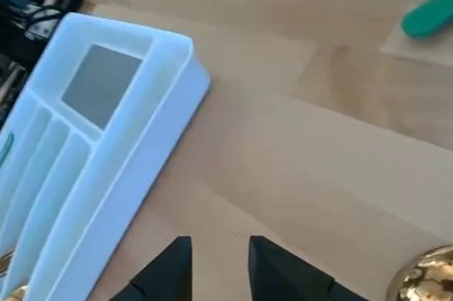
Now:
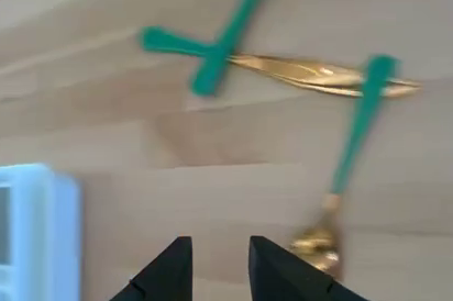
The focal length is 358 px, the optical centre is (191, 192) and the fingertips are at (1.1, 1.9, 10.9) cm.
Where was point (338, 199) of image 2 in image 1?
out of view
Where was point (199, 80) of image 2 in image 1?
[416, 16]
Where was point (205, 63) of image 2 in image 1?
out of view
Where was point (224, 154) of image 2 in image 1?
[396, 118]
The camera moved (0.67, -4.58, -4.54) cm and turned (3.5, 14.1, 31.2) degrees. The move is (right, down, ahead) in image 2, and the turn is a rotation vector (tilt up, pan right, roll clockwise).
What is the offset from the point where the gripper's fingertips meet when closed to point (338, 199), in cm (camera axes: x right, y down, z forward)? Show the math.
Same point in image 1: out of view, so can't triangulate
Estimated depth: about 24.5 cm
Right of the camera = (x - centre x) * depth / focal length = (338 - 191) * 24.5 / 358 = 10.1 cm
Down from the camera = (y - centre y) * depth / focal length = (199 - 192) * 24.5 / 358 = 0.5 cm
Offset = (right, down, depth) - fingertips = (10.1, 0.5, 24.5) - (1.1, 1.9, 10.9) = (9.0, -1.4, 13.6) cm
Is that point where the fingertips would close? no
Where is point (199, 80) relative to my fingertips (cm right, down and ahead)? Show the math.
Same point in image 1: (416, 16)
Lens distortion: small
Corrected for the turn = (416, 16) rotated by (-3.5, -14.1, -31.2) degrees = (207, -4)
Shift in y = -4 - 80 = -84 px
Pixels from centre = -4 - 192 = -196 px
Depth = (focal length * move down - pixels from centre * move ahead) / shift = (358 * (-4.58) - (-196) * (-4.54)) / (-84) = (-1639.64 - 889.84) / (-84) = -2529.48 / (-84) = 30.1 cm
Right of the camera = (x - centre x) * depth / focal length = (199 - 191) * 30.1 / 358 = 0.7 cm
Down from the camera = (y - centre y) * depth / focal length = (80 - 192) * 30.1 / 358 = -9.4 cm
Offset = (right, down, depth) - fingertips = (0.7, -9.4, 30.1) - (1.1, 1.9, 10.9) = (-0.4, -11.3, 19.2) cm
Is that point where the fingertips would close? no
